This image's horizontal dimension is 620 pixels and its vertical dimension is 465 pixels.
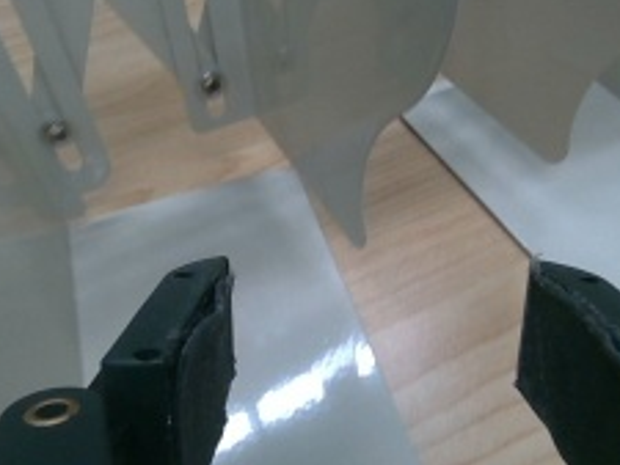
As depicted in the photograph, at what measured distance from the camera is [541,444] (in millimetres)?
159

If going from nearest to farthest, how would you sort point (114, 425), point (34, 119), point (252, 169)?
point (114, 425)
point (34, 119)
point (252, 169)

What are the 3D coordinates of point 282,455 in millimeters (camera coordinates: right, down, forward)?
(-8, 61, 159)

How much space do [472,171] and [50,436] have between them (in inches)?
7.59

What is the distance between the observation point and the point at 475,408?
16.6cm

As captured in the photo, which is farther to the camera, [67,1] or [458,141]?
[458,141]

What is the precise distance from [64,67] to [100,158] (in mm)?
37

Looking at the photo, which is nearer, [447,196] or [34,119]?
[34,119]

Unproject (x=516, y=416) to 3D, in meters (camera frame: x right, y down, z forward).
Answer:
(0.058, 0.052, 0.164)

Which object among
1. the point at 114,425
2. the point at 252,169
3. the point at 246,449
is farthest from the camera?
the point at 252,169

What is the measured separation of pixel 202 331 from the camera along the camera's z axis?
3.15 inches

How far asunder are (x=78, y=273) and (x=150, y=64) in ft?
0.386

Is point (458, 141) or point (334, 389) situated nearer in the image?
point (334, 389)

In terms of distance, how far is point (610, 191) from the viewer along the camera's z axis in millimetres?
218

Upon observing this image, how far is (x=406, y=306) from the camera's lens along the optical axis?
0.189 metres

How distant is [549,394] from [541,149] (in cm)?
16.4

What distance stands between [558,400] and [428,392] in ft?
0.294

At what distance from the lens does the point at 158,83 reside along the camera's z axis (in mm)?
267

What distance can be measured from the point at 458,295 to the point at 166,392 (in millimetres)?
139

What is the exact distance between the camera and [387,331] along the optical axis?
184 mm

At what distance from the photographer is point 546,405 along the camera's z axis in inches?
3.39

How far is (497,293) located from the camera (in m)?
0.192

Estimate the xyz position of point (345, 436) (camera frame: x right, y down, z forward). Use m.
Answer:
(0.010, 0.057, 0.162)
